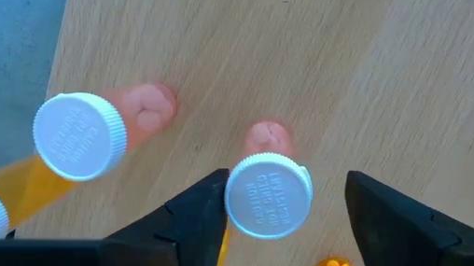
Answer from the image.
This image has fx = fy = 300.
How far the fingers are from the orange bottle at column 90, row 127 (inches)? 2.7 inches
